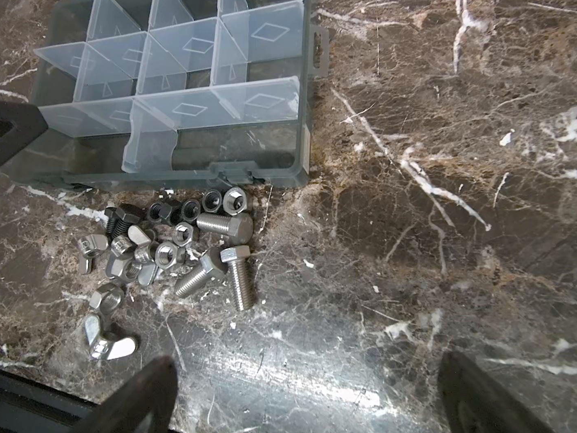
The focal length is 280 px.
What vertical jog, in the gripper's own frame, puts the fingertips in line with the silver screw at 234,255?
Down: 0.044 metres

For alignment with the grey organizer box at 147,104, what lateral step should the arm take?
Left: 0.139 metres

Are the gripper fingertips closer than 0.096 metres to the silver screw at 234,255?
No

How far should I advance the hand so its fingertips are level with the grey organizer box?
0.196 metres

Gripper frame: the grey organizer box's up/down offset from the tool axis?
Up: 0.057 metres

